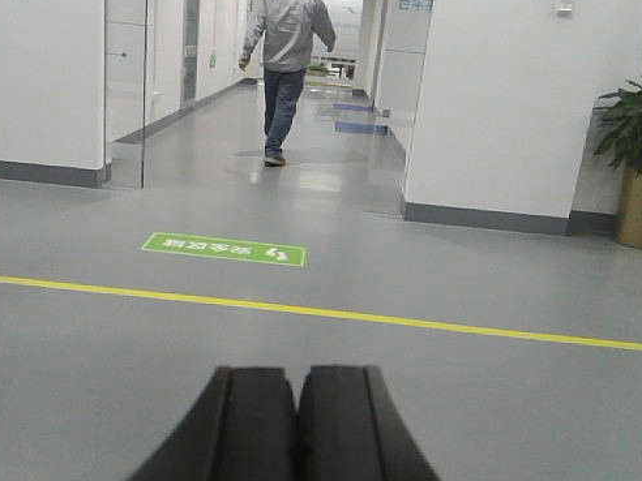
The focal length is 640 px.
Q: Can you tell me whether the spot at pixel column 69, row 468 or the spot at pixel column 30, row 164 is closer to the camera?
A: the spot at pixel column 69, row 468
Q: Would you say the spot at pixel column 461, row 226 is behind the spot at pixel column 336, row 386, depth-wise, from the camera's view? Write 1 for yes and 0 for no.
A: 1
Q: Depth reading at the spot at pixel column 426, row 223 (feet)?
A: ~12.0 ft
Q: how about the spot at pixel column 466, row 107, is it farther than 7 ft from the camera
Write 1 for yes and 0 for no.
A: 1
